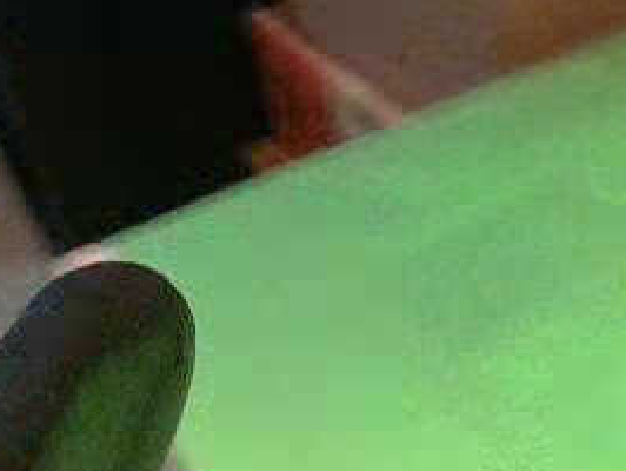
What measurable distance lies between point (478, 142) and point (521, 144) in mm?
24

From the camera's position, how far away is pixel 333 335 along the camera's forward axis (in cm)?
41.0

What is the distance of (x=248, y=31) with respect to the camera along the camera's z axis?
95.9 centimetres

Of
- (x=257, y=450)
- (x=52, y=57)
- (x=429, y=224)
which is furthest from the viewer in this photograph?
(x=52, y=57)

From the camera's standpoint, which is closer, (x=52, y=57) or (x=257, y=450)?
(x=257, y=450)

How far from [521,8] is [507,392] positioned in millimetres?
326

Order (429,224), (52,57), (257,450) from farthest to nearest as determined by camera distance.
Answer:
(52,57)
(429,224)
(257,450)

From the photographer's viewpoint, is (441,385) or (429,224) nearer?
(441,385)

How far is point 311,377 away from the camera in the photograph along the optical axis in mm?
392

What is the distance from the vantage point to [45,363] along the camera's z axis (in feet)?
0.26

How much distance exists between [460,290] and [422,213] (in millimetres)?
66

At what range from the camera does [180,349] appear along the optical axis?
98 millimetres

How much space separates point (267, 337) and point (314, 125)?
0.51 metres

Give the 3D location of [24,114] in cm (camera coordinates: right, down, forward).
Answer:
(-25.9, -11.0, 89.7)

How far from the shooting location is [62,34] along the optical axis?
34.60 inches

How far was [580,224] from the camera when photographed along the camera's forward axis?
44.7cm

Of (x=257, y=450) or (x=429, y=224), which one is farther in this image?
(x=429, y=224)

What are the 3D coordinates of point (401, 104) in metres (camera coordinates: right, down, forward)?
(0.073, -0.106, 0.772)

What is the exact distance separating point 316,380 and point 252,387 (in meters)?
0.03

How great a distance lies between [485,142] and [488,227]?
82 mm

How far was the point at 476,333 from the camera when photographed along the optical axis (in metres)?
0.40

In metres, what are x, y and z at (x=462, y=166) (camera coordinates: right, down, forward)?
(0.081, -0.037, 0.509)

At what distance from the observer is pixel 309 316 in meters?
0.42
